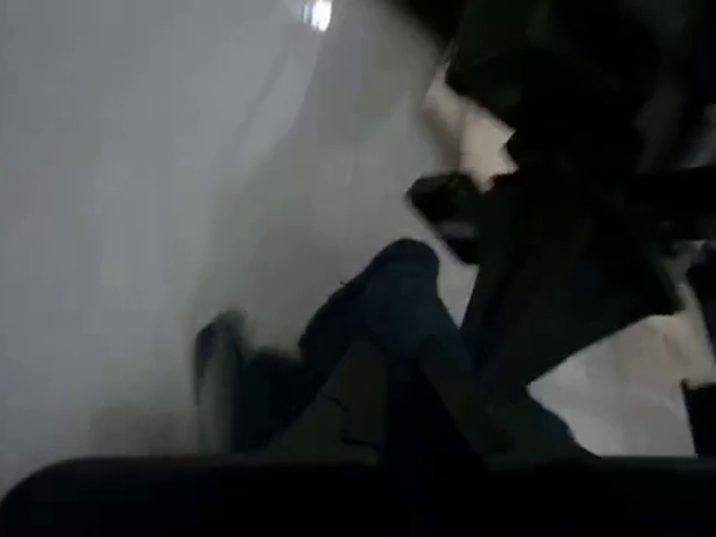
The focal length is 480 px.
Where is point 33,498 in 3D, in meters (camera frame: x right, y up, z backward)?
(-0.024, -0.017, -0.036)

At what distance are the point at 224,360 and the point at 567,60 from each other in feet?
0.53

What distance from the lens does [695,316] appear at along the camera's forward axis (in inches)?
18.87

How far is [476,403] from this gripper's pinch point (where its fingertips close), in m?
0.04

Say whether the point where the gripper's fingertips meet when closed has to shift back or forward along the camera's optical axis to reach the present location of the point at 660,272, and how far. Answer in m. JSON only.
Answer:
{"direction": "forward", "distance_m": 0.045}

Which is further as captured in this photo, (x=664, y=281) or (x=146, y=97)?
(x=146, y=97)

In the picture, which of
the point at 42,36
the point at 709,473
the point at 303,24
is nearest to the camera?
the point at 709,473

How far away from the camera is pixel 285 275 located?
22.8 cm

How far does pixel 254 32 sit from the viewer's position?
11.14 inches

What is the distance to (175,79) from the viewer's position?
233 millimetres

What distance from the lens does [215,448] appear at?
7.11 inches

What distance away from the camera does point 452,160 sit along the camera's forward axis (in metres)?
0.35

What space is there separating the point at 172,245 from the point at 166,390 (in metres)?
0.06

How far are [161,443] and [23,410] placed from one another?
0.04 metres

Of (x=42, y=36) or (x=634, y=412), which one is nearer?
(x=42, y=36)

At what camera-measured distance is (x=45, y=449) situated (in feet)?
0.49

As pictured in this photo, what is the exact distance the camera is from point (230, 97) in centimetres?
25.0

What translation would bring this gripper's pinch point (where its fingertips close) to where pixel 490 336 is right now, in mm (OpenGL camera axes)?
(28, -1, -37)

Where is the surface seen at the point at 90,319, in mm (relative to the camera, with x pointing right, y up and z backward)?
(-95, -18, -171)

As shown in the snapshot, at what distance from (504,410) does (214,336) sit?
0.15m

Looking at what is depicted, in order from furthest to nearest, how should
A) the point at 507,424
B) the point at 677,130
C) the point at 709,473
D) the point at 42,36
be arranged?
the point at 42,36, the point at 677,130, the point at 507,424, the point at 709,473

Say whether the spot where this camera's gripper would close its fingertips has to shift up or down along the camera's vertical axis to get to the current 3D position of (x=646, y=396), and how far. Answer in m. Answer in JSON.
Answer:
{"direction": "down", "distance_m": 0.088}

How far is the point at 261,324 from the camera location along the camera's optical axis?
0.21m

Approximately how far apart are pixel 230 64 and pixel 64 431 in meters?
0.19

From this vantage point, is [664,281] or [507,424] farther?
[664,281]

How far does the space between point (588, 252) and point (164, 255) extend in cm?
15.8

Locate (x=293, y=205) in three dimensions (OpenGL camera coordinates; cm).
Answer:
(-3.3, 3.2, -24.7)
